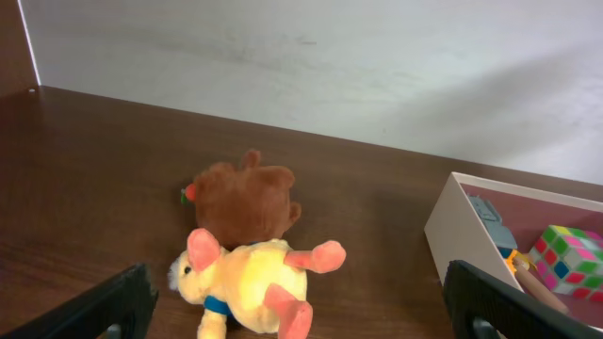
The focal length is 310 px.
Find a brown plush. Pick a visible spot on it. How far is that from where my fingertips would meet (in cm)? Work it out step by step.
Where the fingertips would meet: pixel (299, 278), depth: about 9.5 cm
Brown plush: pixel (248, 213), depth: about 29.0 cm
Ahead = object depth - fingertip depth = 29.0 - 9.5 = 19.5 cm
Right of the fingertips: about -5.0 cm
Down from the fingertips: about 0.7 cm
Straight-line distance = sqrt(ahead^2 + right^2 + down^2) = sqrt(19.5^2 + (-5.0)^2 + 0.7^2) = 20.1 cm
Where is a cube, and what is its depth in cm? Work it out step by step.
Location: (566, 252)
Opposite edges: (563, 292), (574, 228)
Span in the image = sqrt((574 - 563)^2 + (292 - 228)^2) = 65 px
Real span: about 7.5 cm
Distance = focal length * real span / span in the image = 310 * 7.5 / 65 = 35.8 cm
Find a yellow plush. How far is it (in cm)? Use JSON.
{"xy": [248, 282], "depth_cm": 21.9}
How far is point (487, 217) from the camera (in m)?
0.33
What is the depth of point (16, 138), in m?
0.44
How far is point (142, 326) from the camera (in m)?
0.09
